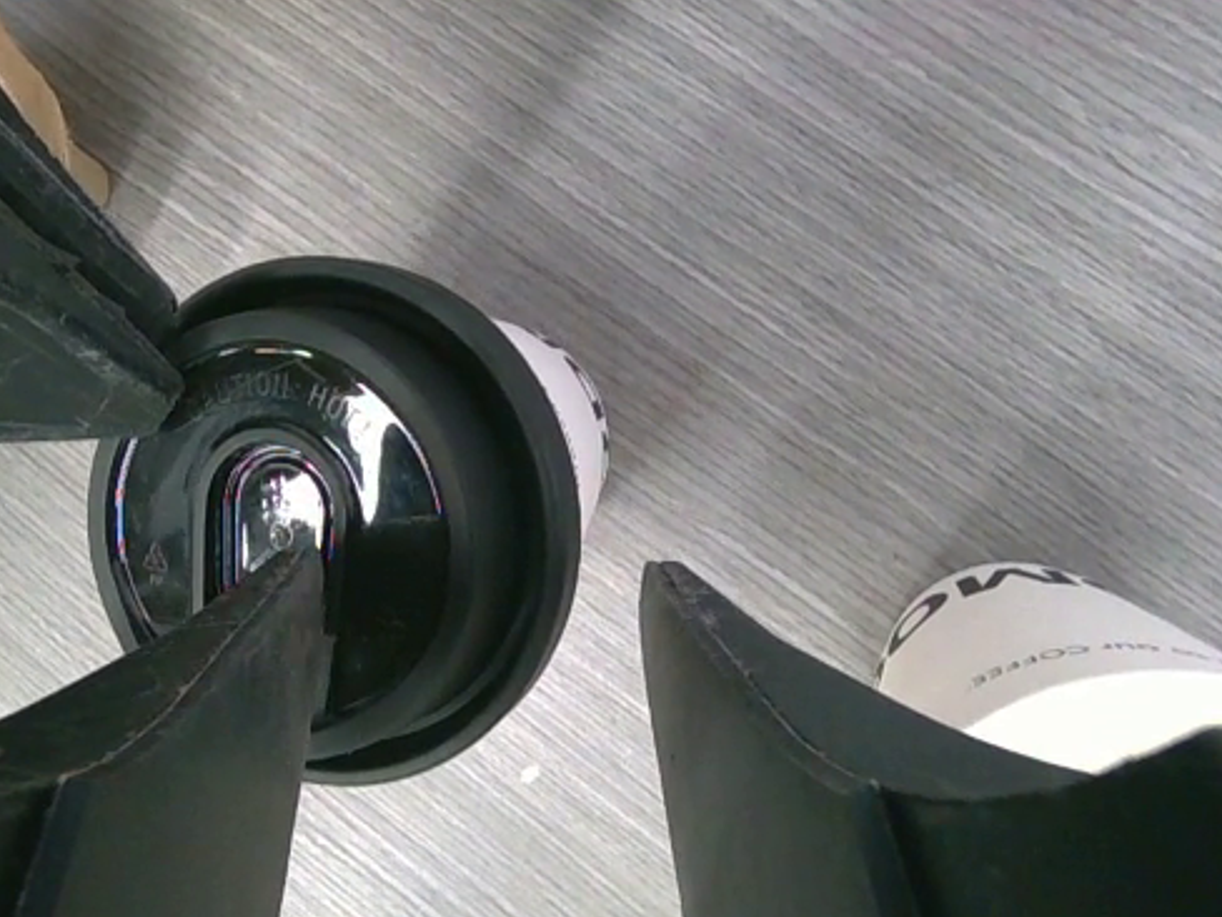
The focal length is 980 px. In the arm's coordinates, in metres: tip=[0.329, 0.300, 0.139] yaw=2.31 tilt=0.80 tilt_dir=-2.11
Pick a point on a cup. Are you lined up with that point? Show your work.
Cup: pixel (1027, 657)
Where the gripper would land, going straight down: (476, 580)
Offset right in the picture ≈ 0.085 m
Offset up in the picture ≈ -0.015 m
Picture right, in the arm's axes = (cos(yaw), sin(yaw)) = (cos(2.31), sin(2.31)) = (-0.674, 0.739)
Picture up, in the arm's axes = (-sin(yaw), cos(yaw)) = (-0.739, -0.674)
Move = offset right × picture right + offset up × picture up = 0.085 × (-0.674, 0.739) + (-0.015) × (-0.739, -0.674) = (-0.046, 0.073) m
New position = tip + move = (0.329, 0.300) + (-0.046, 0.073) = (0.283, 0.373) m
Distance to move = √((-0.046)² + 0.073²) = 0.086 m
Lined up (within 0.02 m)? 0.086 ≥ 0.02, so no
